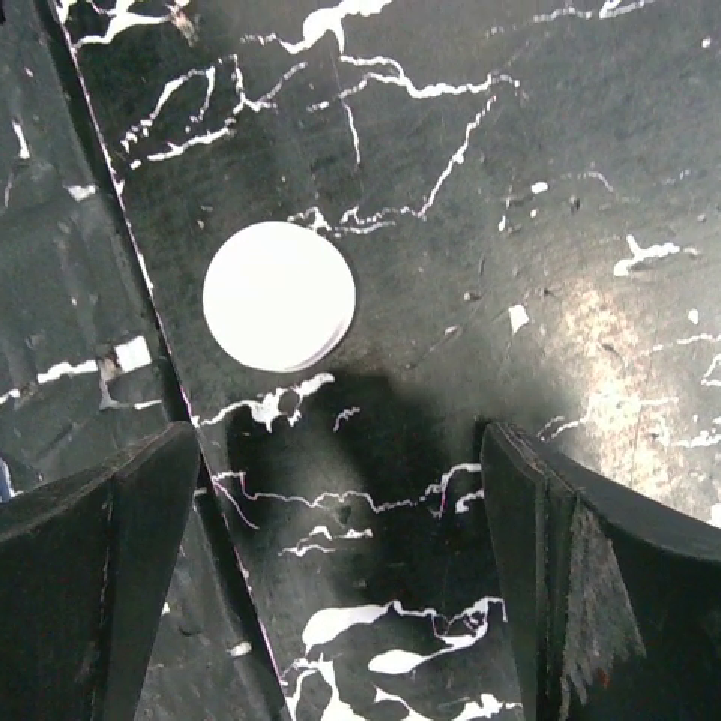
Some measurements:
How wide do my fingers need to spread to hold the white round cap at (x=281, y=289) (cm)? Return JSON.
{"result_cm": 4.1}
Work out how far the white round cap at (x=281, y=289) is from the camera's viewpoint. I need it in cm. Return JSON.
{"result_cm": 15.9}
